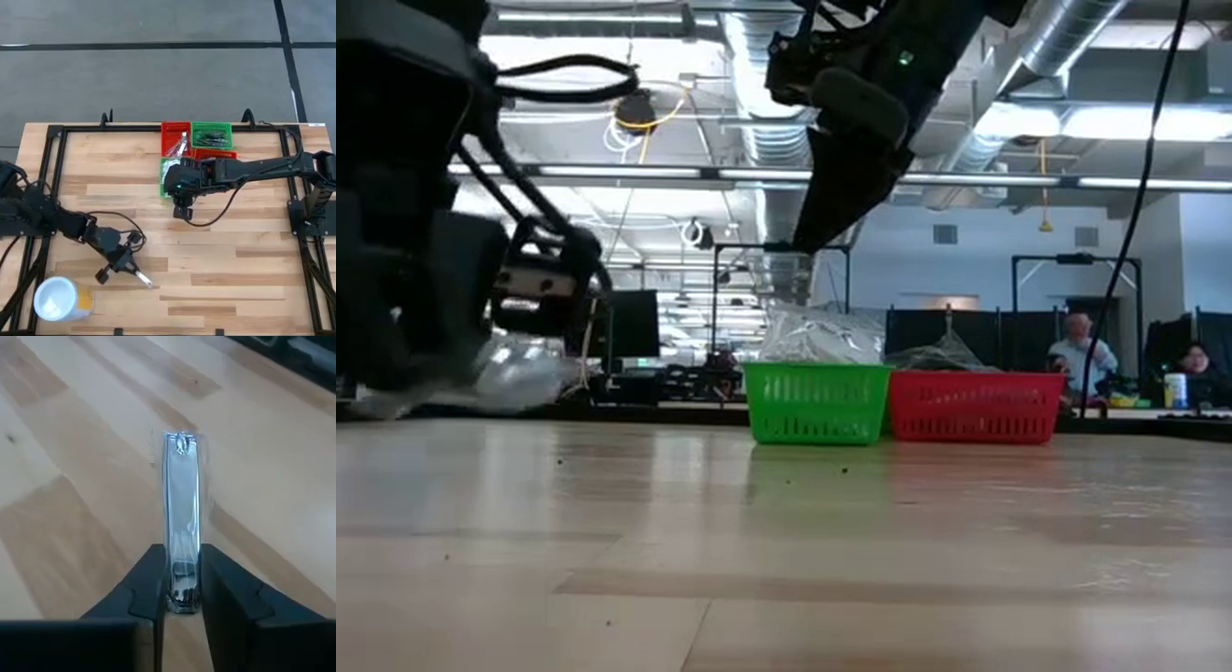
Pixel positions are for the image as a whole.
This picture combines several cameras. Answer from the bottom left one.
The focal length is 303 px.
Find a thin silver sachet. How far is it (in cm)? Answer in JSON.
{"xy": [182, 513], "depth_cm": 11.1}
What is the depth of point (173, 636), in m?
0.126
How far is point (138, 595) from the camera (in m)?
0.067
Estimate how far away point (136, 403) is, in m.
0.213
